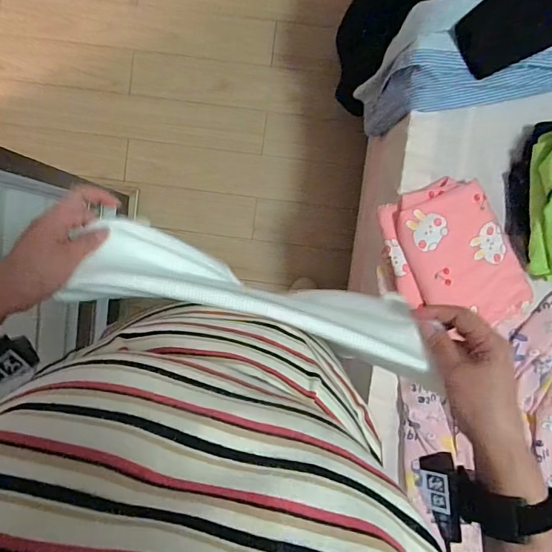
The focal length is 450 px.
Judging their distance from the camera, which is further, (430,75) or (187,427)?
(430,75)

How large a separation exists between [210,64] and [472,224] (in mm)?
918

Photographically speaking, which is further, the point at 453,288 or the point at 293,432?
the point at 453,288

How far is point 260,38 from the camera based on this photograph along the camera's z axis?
1.308 metres

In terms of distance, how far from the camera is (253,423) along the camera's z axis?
9.15 inches

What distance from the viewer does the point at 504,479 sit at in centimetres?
36.0

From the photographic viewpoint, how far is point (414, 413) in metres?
0.819

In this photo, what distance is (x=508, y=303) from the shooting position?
0.795 m

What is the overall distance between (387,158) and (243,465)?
848mm

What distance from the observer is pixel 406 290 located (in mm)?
790

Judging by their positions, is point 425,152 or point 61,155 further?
point 61,155

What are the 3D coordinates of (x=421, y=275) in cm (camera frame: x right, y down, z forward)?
(24.0, 0.0, 77.3)

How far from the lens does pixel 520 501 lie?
1.164ft

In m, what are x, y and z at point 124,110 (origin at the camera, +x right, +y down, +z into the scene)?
(-0.445, -0.479, 1.318)

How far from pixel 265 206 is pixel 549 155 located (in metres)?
0.763

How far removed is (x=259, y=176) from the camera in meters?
1.344

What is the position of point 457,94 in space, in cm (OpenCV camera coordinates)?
(30.0, -30.2, 79.6)

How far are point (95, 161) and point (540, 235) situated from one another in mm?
1151

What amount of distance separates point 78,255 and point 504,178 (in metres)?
0.716

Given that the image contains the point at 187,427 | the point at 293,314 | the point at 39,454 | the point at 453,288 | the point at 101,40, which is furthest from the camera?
the point at 101,40

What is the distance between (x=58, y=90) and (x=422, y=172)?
1063mm

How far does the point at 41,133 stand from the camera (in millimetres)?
1310

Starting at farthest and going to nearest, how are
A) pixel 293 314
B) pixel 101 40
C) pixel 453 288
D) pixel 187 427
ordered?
pixel 101 40
pixel 453 288
pixel 293 314
pixel 187 427
